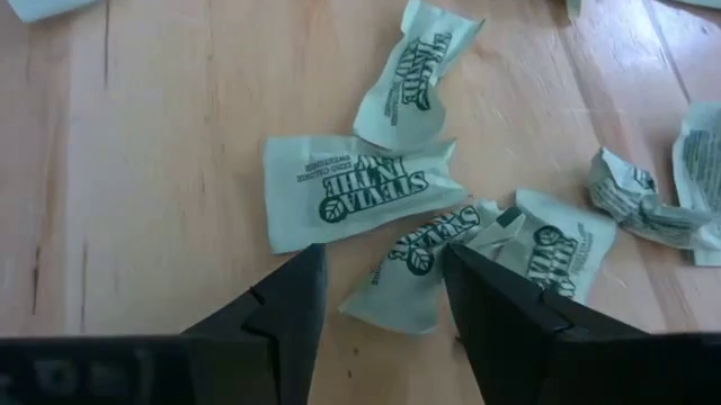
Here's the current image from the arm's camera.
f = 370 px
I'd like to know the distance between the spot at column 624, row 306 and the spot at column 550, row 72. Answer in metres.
0.086 m

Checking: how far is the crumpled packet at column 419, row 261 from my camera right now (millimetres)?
108 mm

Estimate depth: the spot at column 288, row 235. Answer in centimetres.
10.9 cm

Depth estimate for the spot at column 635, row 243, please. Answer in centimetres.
12.2 cm

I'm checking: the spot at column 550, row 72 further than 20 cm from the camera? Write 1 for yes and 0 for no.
0

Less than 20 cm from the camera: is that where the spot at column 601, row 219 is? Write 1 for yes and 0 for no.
1

